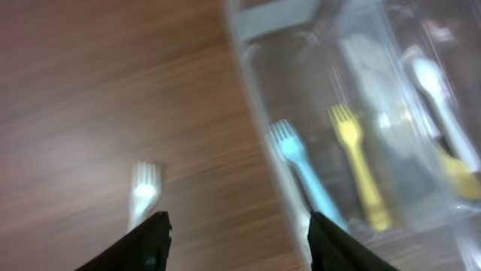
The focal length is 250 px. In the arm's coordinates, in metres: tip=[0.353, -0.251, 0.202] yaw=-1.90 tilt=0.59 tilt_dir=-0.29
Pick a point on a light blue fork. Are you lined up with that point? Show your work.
Light blue fork: pixel (286, 138)
Spot straight below the gripper: (244, 185)
Offset right in the image ≈ 0.052 m
Offset up in the image ≈ 0.058 m
Image right, in the arm's axes = (cos(yaw), sin(yaw)) = (cos(-1.90), sin(-1.90)) = (-0.323, -0.946)
Image up, in the arm's axes = (-sin(yaw), cos(yaw)) = (0.946, -0.323)
Move = offset right * image right + offset up * image up = 0.052 * (-0.323, -0.946) + 0.058 * (0.946, -0.323) = (0.038, -0.068) m
New position = tip + move = (0.353, -0.251) + (0.038, -0.068) = (0.391, -0.319) m
Length of the move = sqrt(0.038^2 + (-0.068)^2) = 0.078 m
Lined up (within 0.02 m)? 0.078 >= 0.02, so no
